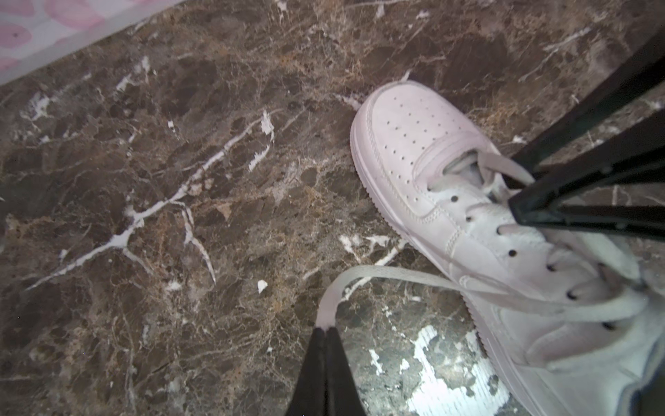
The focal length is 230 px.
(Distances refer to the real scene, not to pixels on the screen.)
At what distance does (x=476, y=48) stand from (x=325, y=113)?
0.157m

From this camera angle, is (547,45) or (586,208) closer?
(586,208)

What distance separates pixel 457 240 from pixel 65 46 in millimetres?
423

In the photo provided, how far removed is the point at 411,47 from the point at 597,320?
232 mm

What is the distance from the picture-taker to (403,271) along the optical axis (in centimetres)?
20.6

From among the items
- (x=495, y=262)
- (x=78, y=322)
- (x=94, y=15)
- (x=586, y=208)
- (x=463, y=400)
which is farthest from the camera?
(x=94, y=15)

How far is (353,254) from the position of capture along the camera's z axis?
0.210 m

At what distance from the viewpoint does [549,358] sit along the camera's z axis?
11.4 centimetres

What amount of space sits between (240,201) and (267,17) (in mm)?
178

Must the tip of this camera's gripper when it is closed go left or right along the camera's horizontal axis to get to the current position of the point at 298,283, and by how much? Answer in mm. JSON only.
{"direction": "left", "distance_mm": 22}

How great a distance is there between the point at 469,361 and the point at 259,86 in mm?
301

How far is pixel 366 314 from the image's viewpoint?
20.5 cm

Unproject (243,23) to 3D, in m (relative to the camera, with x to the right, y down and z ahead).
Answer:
(-0.083, -0.177, 0.240)

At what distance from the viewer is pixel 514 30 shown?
224 mm

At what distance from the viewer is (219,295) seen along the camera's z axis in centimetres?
21.3

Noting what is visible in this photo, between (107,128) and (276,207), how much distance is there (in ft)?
0.628

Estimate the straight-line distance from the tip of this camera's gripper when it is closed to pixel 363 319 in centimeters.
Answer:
12.3

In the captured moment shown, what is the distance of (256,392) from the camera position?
0.666ft

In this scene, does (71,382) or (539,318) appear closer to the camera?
(539,318)

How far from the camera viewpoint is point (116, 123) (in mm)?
236

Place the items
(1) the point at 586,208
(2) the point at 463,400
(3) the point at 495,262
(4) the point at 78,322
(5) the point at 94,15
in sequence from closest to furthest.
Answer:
(1) the point at 586,208 < (3) the point at 495,262 < (2) the point at 463,400 < (4) the point at 78,322 < (5) the point at 94,15

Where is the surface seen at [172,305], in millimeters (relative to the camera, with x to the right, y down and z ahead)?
(-139, 84, 215)

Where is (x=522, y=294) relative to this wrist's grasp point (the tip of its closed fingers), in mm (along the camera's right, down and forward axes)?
(103, -9, 25)

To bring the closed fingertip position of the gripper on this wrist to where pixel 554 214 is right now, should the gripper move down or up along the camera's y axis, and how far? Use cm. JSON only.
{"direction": "up", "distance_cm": 4.8}

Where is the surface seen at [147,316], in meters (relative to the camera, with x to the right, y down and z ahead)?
(-0.162, 0.093, 0.215)

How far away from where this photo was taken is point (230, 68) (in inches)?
9.28

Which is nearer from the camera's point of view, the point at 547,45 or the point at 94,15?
the point at 547,45
